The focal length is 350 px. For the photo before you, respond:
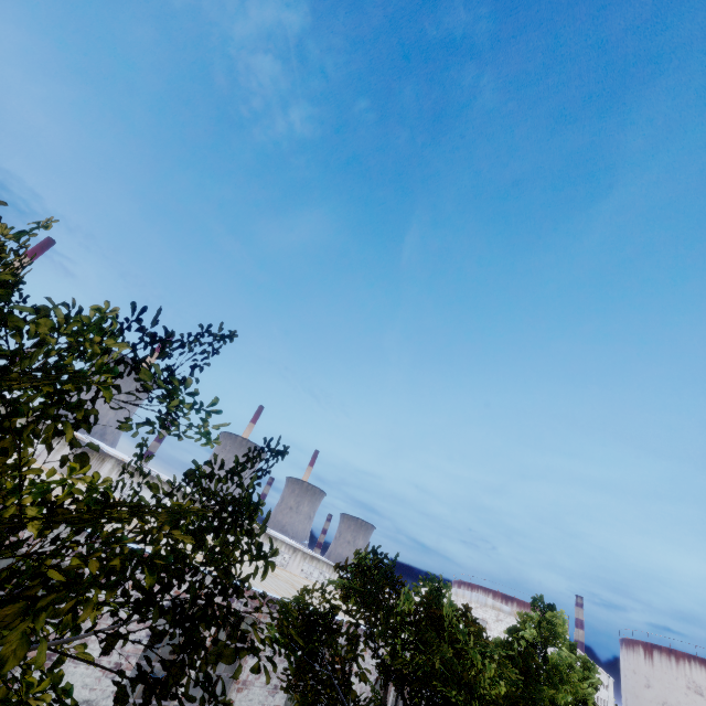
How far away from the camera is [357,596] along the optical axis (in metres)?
10.9

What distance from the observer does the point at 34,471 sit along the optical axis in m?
2.54

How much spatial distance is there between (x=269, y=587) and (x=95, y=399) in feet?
40.9

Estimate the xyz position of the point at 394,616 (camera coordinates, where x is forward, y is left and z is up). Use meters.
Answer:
(8.80, -1.03, -6.56)

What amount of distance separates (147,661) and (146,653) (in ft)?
69.9

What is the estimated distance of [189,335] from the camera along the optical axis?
5664 millimetres

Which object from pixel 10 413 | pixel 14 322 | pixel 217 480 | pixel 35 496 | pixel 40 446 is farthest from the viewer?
pixel 40 446

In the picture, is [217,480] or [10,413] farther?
[217,480]

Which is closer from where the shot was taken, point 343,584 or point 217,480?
point 217,480

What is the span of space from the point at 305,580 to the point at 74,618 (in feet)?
67.0

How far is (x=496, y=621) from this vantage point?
47.9 meters

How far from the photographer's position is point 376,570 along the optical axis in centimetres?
1127

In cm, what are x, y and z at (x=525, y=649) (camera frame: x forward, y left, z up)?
(1589, -777, -1333)

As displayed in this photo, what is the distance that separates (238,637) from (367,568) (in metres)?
18.5

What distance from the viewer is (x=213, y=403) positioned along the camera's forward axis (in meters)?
4.74

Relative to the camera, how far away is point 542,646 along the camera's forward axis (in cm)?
2148

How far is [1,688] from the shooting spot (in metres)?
2.86

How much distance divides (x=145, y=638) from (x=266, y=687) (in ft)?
17.4

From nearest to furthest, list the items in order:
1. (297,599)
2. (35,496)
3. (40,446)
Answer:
(35,496), (297,599), (40,446)

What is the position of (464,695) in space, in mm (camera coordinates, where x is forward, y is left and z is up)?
(8406, -2666, -8157)

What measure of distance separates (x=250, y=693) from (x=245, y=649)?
39.3 ft

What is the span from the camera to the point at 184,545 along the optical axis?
17.5ft

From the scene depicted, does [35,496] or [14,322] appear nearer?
[35,496]
